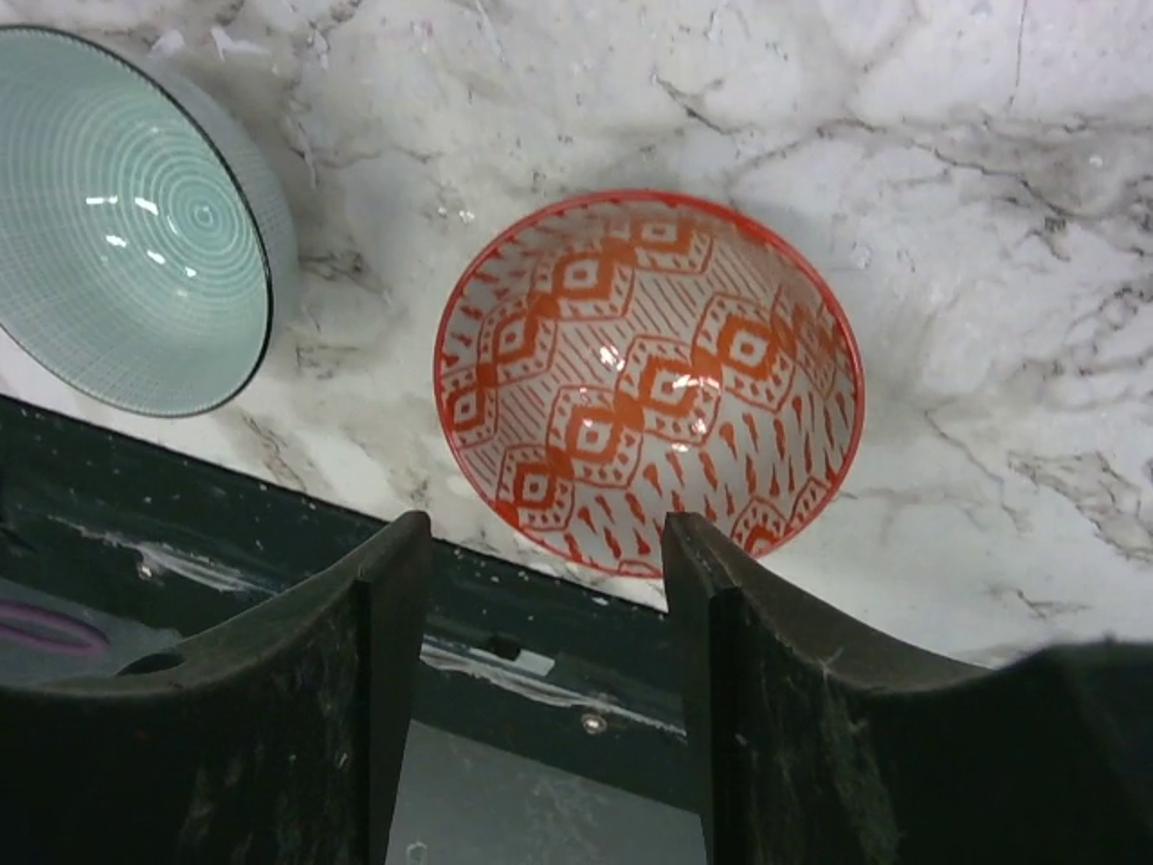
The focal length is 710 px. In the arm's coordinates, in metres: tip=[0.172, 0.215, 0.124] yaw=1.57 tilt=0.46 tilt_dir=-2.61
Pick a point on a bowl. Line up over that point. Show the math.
Bowl: at (645, 359)
Spot straight below the gripper: (628, 352)
Error right in the picture ≈ 0.006 m
Error up in the picture ≈ -0.002 m
Picture right, in the arm's axes = (cos(yaw), sin(yaw)) = (cos(1.57), sin(1.57)) = (0.001, 1.000)
Picture up, in the arm's axes = (-sin(yaw), cos(yaw)) = (-1.000, 0.001)
Move = error right × picture right + error up × picture up = 0.006 × (0.001, 1.000) + (-0.002) × (-1.000, 0.001) = (0.002, 0.006) m
Target = tip + move = (0.172, 0.215) + (0.002, 0.006) = (0.174, 0.221) m
Length of the move = √(0.002² + 0.006²) = 0.006 m
Already lined up (within 0.02 m)? 0.006 < 0.02, so yes
